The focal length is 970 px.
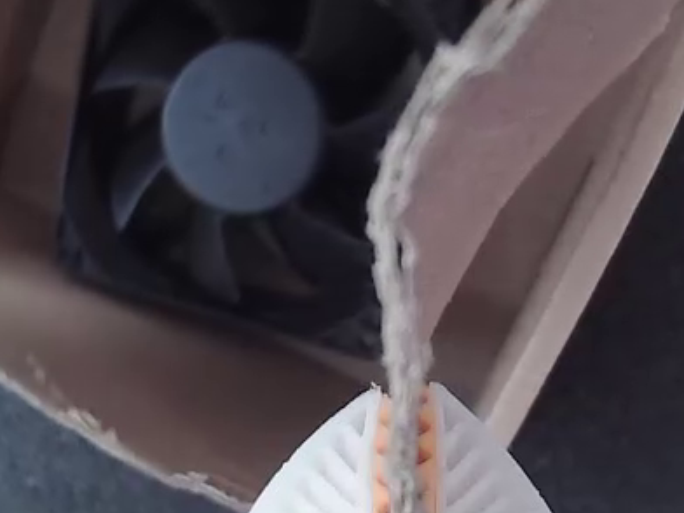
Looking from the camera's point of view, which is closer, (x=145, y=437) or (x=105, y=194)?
(x=145, y=437)

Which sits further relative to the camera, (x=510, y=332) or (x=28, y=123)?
(x=28, y=123)

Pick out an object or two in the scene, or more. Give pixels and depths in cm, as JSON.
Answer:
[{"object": "cooling fan", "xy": [241, 129], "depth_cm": 22.7}]

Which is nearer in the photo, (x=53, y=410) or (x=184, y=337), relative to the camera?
(x=53, y=410)

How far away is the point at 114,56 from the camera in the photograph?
23.4 cm

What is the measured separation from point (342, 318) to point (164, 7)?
0.294 feet

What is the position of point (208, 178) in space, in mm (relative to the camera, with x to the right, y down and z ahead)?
(-32, -19, 230)

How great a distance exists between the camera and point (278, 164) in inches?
8.91

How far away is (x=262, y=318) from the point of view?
9.53 inches

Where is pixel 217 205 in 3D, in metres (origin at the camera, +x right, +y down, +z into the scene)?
(-0.030, -0.012, 0.231)

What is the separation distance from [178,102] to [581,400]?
0.13m

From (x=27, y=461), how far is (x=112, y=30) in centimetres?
15.1

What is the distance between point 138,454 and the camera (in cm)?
18.6

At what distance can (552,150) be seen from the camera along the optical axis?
238mm

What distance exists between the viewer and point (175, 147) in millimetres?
231

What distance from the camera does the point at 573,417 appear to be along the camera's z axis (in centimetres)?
25.0

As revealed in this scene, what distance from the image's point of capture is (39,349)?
0.21 metres

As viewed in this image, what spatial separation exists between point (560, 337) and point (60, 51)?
18.0 cm
